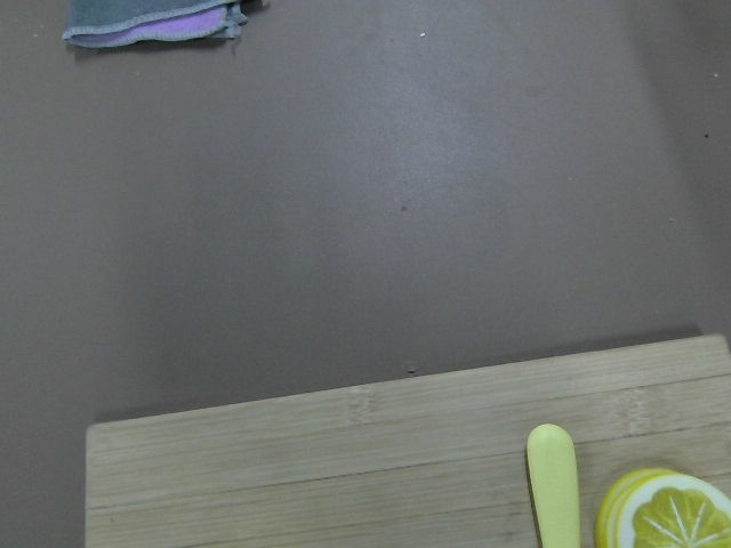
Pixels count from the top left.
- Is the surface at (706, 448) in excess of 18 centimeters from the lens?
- yes
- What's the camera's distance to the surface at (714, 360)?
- 25.9 centimeters
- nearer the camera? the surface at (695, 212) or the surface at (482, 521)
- the surface at (482, 521)
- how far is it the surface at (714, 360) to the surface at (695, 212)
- 8.8 centimeters
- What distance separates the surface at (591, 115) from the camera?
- 32.1 centimeters
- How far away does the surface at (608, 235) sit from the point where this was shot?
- 30.0 centimeters
